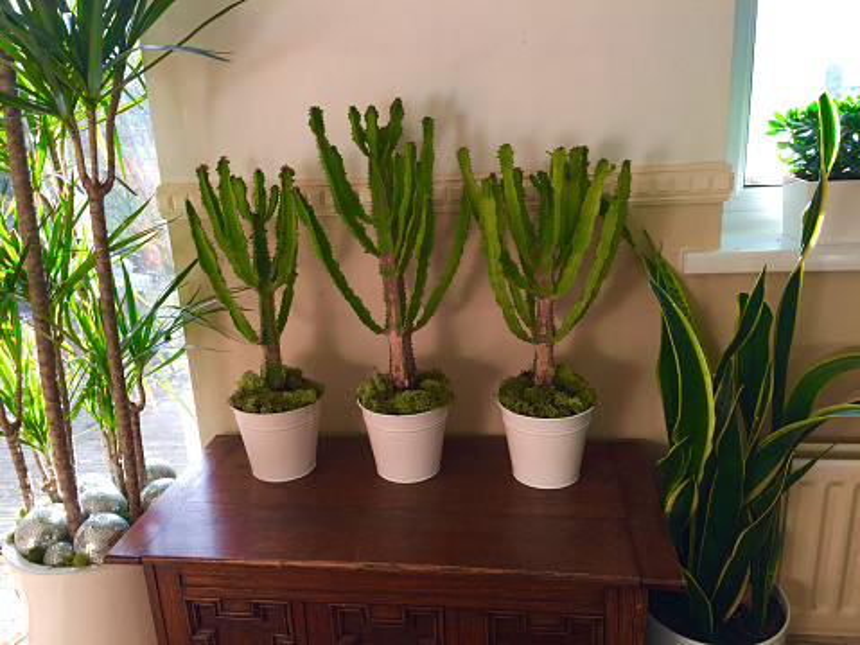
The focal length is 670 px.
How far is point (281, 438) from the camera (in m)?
1.292
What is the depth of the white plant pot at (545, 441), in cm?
122.2
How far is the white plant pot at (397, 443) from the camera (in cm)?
126.1
